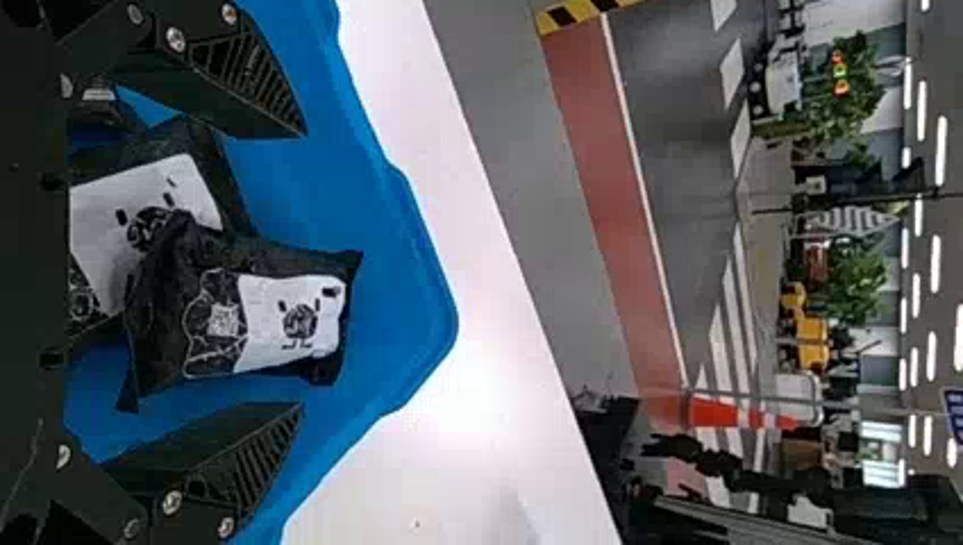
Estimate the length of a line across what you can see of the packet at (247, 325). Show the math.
Actual size ≈ 11.3 cm
Endpoints: (128, 305), (343, 341)
Apparent size = √((343 - 128)² + (341 - 305)²) = 218 px
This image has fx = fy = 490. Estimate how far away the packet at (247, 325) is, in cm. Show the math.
Depth = focal length · actual size / apparent size = 490 · 11.3 / 218 = 25.4 cm
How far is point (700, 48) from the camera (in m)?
5.15
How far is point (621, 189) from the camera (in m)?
3.12
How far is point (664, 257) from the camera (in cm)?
369.7
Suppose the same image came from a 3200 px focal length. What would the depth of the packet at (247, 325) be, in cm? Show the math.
Depth = focal length · actual size / apparent size = 3200 · 11.3 / 218 = 165.9 cm
